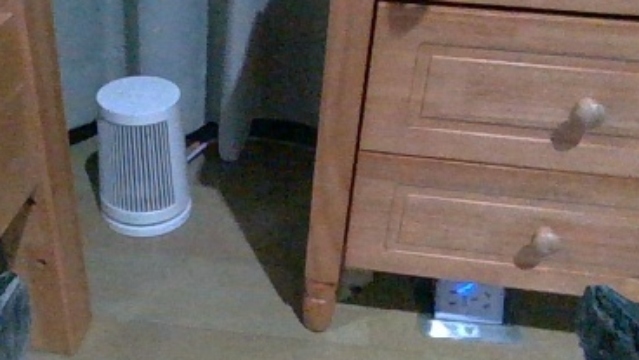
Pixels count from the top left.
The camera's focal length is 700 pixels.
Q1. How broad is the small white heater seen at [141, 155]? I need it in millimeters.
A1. 116 mm

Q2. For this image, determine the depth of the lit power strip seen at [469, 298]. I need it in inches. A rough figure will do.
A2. 31 in

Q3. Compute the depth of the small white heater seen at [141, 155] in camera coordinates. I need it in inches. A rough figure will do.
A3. 35 in

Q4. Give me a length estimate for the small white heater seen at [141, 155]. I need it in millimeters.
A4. 213 mm

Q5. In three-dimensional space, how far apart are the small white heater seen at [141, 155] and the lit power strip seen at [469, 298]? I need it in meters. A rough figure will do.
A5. 0.44 m

